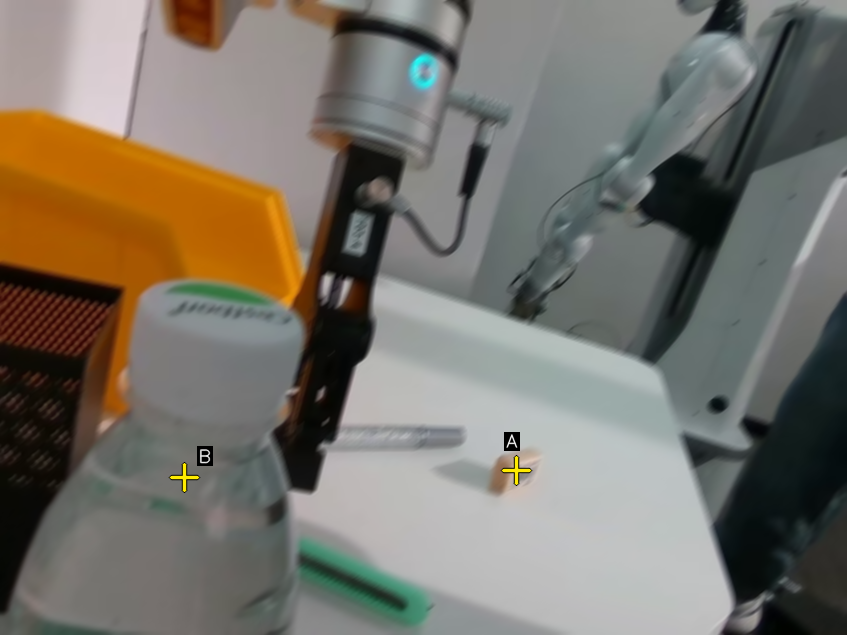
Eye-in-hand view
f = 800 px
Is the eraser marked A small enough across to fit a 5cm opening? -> yes
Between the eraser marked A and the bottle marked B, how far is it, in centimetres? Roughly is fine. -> 35
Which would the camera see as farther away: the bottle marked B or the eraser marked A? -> eraser
